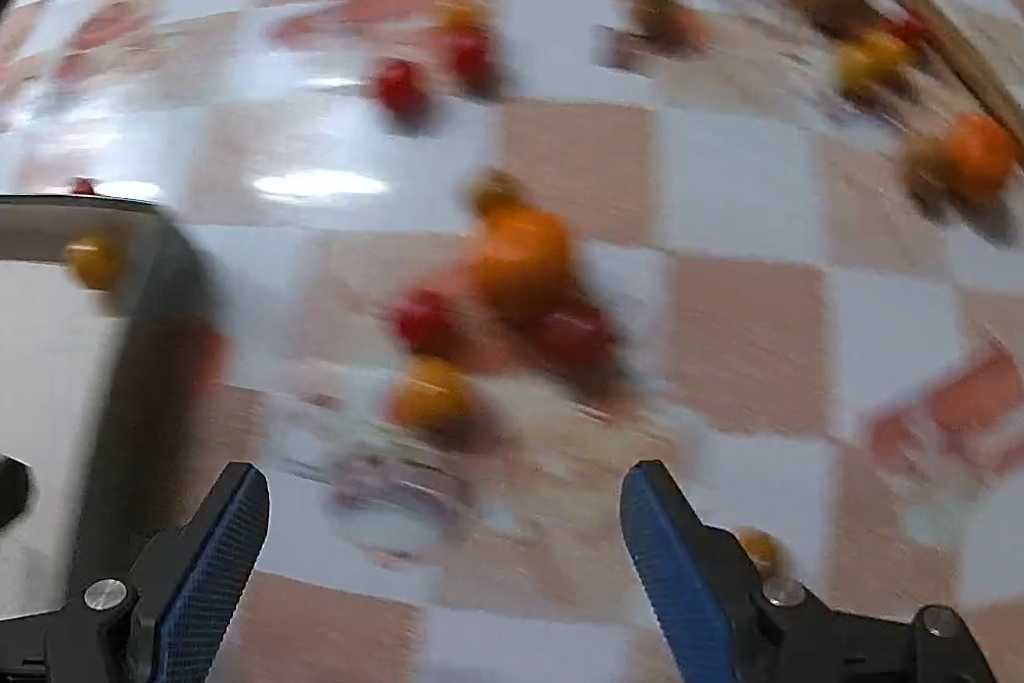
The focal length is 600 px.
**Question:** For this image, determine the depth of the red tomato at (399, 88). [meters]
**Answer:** The camera is 0.224 m from the red tomato at (399, 88).

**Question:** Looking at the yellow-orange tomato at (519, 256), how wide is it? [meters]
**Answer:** Roughly 0.033 m.

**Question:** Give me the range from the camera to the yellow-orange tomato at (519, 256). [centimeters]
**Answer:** Maybe 17.8 cm.

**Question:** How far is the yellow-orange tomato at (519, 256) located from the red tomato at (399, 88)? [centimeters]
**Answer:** Around 9.4 cm.

